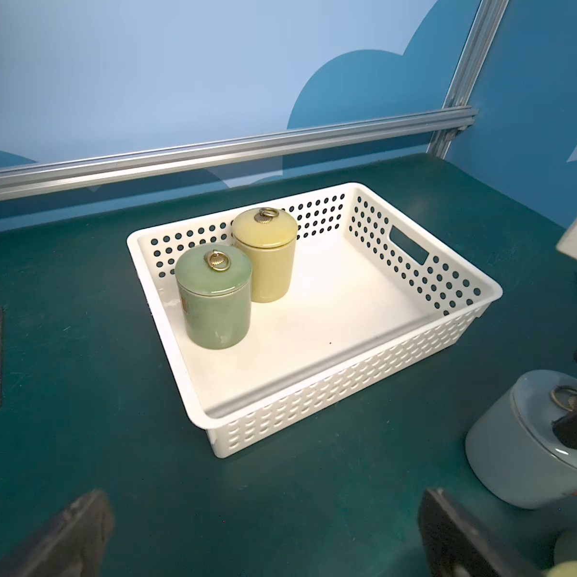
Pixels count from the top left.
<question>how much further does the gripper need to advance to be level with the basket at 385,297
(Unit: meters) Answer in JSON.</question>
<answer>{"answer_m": 0.319}</answer>
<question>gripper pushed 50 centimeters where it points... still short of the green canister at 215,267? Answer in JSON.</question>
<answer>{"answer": false}</answer>
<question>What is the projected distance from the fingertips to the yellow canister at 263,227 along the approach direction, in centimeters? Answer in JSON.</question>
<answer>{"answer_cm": 29.7}</answer>
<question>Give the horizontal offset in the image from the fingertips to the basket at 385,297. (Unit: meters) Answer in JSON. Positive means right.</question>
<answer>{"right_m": 0.154}</answer>
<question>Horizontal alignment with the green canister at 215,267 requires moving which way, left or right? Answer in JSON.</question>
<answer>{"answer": "left"}</answer>
